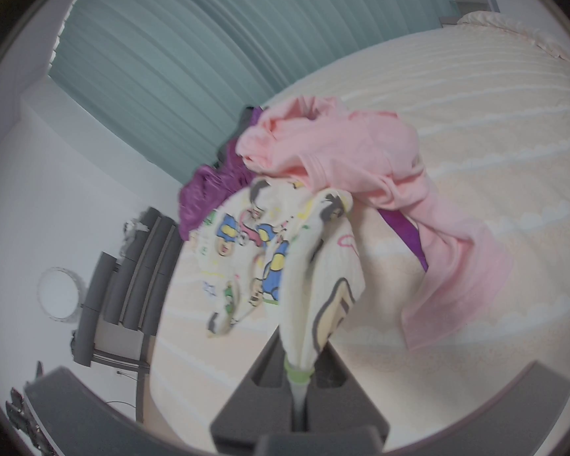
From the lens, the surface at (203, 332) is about 23.5cm away.
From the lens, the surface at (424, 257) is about 10.8cm away.
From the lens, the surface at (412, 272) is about 11.1cm away.
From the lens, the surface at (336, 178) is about 13.3cm away.
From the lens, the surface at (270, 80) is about 103.5cm away.
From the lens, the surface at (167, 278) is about 145.8cm away.
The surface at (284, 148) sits 18.1cm from the camera.
